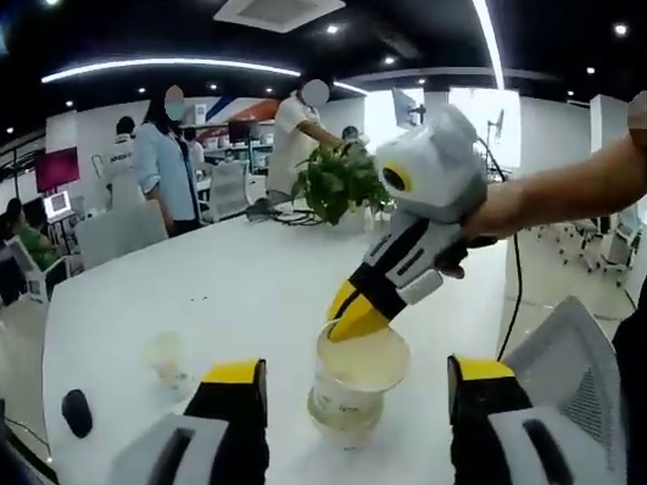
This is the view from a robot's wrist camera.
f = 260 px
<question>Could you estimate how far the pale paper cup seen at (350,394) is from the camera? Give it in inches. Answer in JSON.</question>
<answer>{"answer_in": 6.6}</answer>
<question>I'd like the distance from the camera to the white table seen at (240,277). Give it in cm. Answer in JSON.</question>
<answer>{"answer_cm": 67.1}</answer>
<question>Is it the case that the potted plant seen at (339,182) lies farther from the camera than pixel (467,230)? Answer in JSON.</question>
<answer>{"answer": true}</answer>
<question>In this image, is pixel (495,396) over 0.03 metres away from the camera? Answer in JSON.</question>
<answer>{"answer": true}</answer>
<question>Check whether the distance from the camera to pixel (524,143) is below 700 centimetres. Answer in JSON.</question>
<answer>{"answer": true}</answer>
